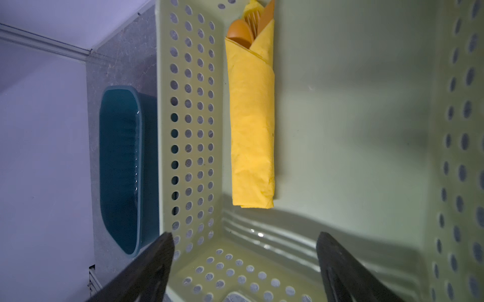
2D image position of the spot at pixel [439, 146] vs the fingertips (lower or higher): higher
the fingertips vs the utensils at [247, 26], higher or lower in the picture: lower
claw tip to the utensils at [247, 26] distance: 17.8 cm
